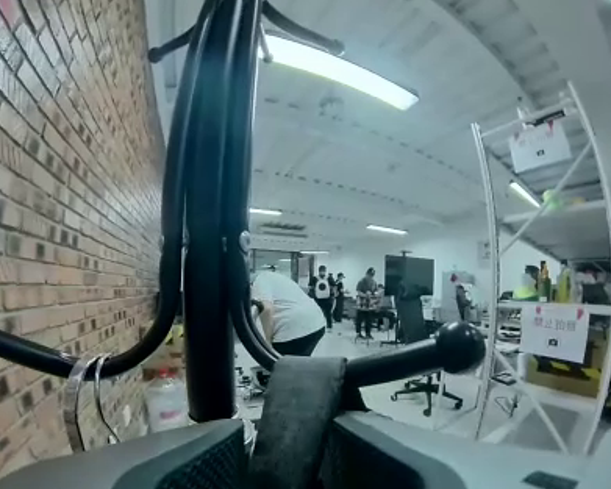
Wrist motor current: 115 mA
how far apart the surface at column 394, row 121 and the knobbed peg located at column 457, row 347
I need it in cm. Answer: Around 300 centimeters.
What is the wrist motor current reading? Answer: 115 mA
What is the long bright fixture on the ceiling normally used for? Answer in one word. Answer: Lighting
which is nearer, the surface at column 410, row 296 or the knobbed peg located at column 457, row 347 Answer: The knobbed peg located at column 457, row 347.
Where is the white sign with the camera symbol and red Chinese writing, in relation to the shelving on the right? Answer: The sign is hanging on the front of the shelving unit.
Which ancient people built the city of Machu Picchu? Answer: Machu Picchu was built by the Inca.
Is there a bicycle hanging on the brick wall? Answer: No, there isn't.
